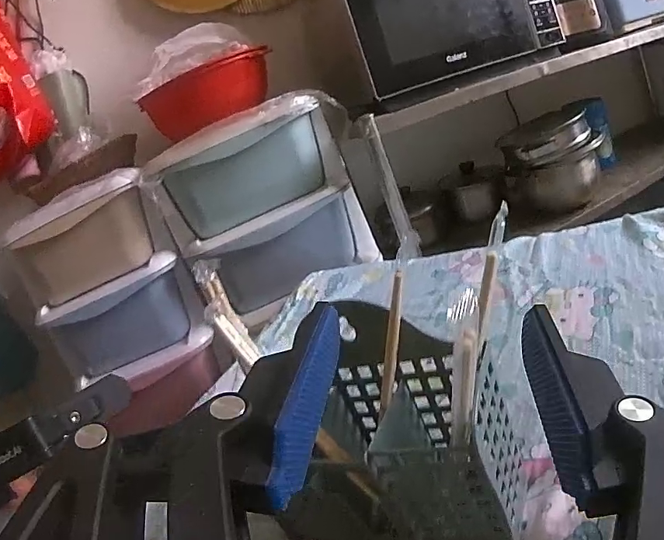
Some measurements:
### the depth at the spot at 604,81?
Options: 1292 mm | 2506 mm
1292 mm

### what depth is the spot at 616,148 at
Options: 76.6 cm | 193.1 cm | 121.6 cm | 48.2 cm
121.6 cm

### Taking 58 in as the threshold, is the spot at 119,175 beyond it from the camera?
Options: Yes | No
No

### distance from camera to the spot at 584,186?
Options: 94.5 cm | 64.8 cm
94.5 cm

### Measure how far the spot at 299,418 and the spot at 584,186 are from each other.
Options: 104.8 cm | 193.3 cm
104.8 cm

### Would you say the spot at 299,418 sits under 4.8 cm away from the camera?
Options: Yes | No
No

